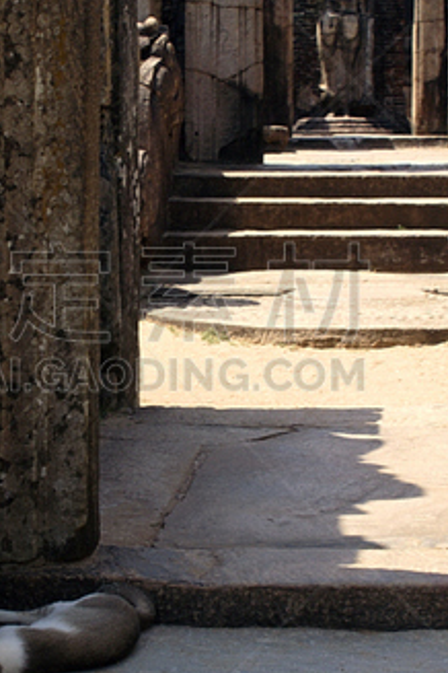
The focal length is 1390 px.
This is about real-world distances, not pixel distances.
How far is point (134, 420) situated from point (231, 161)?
6743 mm

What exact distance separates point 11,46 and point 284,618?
1354 mm

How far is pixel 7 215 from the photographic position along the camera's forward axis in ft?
9.62

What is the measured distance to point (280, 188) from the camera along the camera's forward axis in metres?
10.2

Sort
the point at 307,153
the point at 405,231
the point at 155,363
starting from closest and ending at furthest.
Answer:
the point at 155,363
the point at 405,231
the point at 307,153

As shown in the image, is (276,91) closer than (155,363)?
No

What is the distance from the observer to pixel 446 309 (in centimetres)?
763

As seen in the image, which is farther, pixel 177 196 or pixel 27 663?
pixel 177 196

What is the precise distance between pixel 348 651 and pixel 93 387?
30.8 inches

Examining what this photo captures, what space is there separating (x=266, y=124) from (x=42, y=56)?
14.7 metres

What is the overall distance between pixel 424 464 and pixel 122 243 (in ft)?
4.76

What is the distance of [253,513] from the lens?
3704 millimetres

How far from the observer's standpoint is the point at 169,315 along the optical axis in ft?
24.9

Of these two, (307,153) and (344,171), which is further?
(307,153)

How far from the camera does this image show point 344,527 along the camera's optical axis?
3.54 m

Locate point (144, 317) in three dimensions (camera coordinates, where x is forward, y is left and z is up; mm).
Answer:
(7679, 438, 103)

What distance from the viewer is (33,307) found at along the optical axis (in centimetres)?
296

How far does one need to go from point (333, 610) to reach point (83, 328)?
0.81 meters

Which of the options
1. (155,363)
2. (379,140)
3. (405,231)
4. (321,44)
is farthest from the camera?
(321,44)

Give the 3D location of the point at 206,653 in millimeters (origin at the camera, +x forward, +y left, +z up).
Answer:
(2859, 37, -647)

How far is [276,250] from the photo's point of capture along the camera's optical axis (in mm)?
9381

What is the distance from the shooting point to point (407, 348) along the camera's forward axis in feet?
22.8

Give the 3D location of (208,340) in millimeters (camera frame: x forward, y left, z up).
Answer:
(7201, 82, -21)
